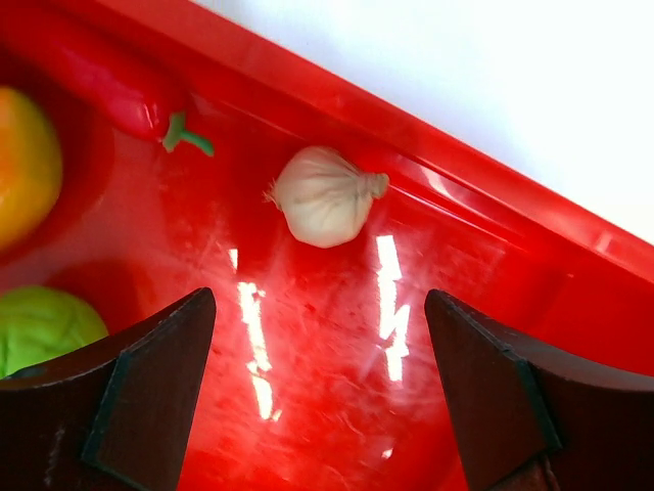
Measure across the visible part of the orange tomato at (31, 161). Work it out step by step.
Real size ≈ 5.8 cm
Opposite edges: (31, 100), (31, 231)
Apparent size = 231 − 100 = 131 px
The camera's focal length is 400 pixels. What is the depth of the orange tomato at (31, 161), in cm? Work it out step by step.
Distance = focal length × real size / apparent size = 400 × 5.8 / 131 = 17.7 cm
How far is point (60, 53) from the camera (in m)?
0.17
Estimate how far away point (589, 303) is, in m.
0.21
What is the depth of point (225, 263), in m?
0.22
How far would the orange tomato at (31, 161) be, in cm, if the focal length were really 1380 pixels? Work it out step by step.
Distance = focal length × real size / apparent size = 1380 × 5.8 / 131 = 61.1 cm
